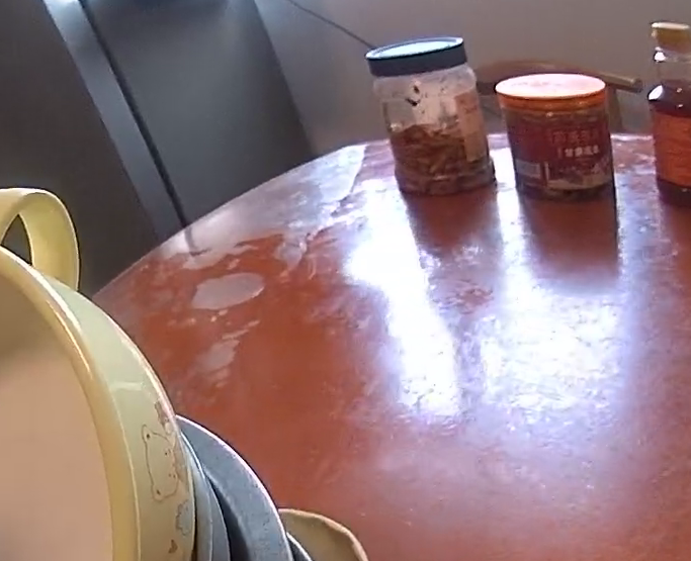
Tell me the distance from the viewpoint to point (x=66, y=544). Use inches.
I'd say 4.6 in.
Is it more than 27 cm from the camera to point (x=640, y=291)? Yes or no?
Yes
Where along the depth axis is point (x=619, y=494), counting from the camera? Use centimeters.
Around 25.1 cm.
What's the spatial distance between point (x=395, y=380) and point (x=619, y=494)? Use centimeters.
Best guess: 14.5 cm.
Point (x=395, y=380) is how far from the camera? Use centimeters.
It's 35.3 cm away.
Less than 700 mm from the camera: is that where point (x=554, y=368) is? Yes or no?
Yes
